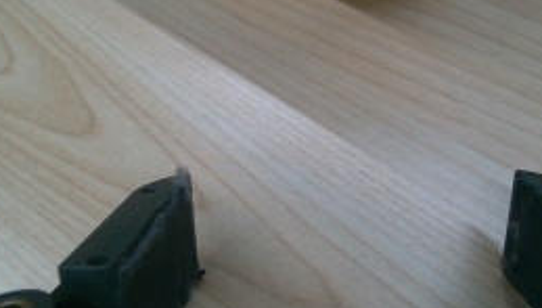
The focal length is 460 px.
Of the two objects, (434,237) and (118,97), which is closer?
(434,237)

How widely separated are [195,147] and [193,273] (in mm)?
39

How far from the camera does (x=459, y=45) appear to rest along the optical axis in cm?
14.1

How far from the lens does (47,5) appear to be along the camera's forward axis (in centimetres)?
16.1

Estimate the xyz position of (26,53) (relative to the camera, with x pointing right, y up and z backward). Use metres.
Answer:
(-0.077, 0.032, -0.152)

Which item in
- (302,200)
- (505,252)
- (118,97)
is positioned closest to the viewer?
(505,252)

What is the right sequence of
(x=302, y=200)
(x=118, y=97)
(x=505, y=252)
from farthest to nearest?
1. (x=118, y=97)
2. (x=302, y=200)
3. (x=505, y=252)

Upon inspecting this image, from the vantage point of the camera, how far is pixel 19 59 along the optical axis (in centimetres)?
15.1

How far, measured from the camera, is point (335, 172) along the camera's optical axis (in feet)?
0.404

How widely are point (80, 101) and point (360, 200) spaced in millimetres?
88

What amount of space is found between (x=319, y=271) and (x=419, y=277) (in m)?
0.025

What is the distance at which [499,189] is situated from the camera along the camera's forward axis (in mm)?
117

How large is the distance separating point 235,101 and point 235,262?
0.048 metres

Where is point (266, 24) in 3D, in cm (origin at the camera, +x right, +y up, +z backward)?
(-0.1, 4.2, -15.0)

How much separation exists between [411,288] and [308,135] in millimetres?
50

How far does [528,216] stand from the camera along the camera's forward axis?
81 mm

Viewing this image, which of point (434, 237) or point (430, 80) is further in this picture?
point (430, 80)

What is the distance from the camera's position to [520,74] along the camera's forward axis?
5.27 inches

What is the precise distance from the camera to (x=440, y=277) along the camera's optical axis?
4.24 inches

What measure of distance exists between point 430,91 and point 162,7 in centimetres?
9.1

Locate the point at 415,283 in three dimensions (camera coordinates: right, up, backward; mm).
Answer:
(35, -32, -108)

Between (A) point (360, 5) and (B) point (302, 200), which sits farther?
(A) point (360, 5)

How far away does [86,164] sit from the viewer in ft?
0.430
